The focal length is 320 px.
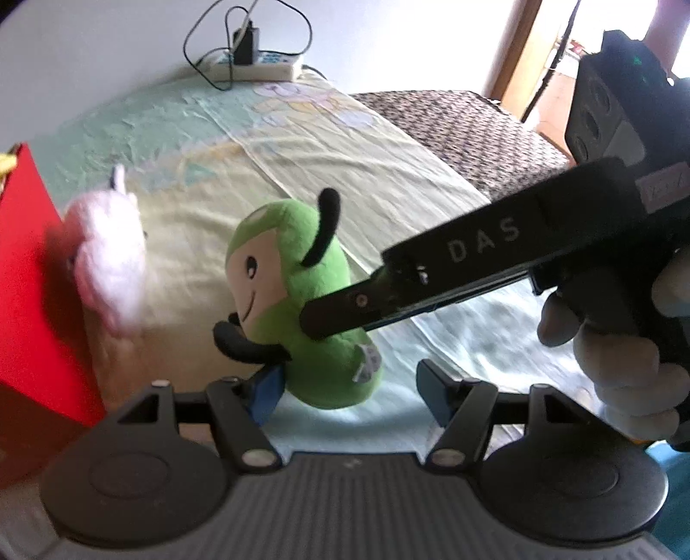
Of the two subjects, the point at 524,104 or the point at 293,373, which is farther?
the point at 524,104

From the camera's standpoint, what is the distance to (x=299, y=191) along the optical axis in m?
0.302

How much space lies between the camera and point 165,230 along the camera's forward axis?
9.82 inches

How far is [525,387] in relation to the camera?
218 mm

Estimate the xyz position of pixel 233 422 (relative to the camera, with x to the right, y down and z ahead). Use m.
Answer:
(-0.031, 0.035, 0.072)

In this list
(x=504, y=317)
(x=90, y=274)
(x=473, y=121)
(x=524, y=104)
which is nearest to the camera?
(x=90, y=274)

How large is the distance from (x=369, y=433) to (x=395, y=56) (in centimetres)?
90.3

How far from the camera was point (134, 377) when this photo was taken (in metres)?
0.175

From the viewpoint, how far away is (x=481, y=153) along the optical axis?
67.6cm

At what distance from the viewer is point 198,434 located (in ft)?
0.516

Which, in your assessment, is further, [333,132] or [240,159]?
[333,132]

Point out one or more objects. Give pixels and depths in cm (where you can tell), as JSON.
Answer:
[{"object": "dark patterned blanket", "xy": [466, 129], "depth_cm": 73.9}, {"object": "green plush toy", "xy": [298, 297], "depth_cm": 13.6}, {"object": "red box", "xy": [30, 302]}, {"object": "white fluffy plush", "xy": [110, 259], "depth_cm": 15.5}]

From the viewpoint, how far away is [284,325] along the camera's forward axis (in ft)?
0.450

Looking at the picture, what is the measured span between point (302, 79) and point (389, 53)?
388 millimetres

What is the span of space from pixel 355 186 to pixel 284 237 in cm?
18.6

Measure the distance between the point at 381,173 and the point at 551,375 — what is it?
26.7 cm

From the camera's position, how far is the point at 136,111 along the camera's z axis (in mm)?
372

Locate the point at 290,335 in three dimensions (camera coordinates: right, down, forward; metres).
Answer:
(-0.028, 0.022, 0.136)
